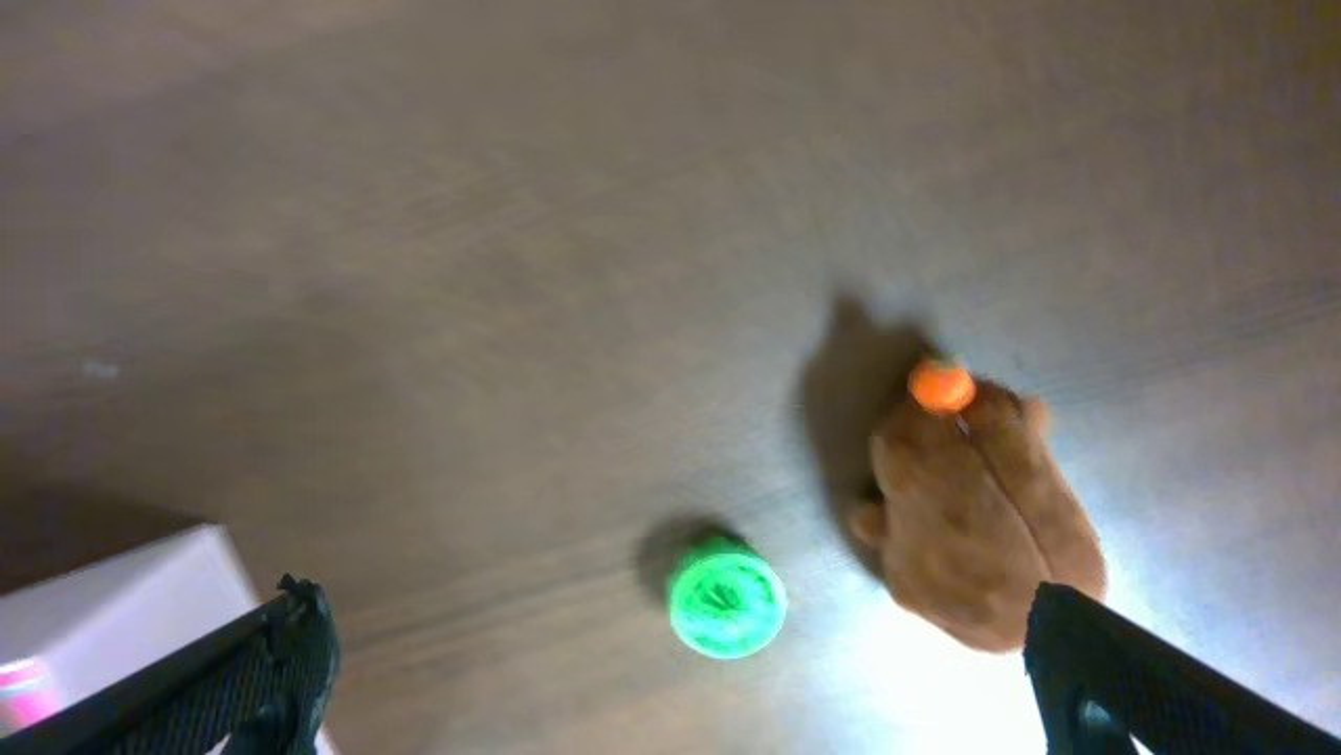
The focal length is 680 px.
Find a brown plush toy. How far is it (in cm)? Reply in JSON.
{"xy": [975, 531], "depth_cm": 26.4}
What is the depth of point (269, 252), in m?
0.28
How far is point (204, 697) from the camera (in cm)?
6.9
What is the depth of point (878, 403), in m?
0.32
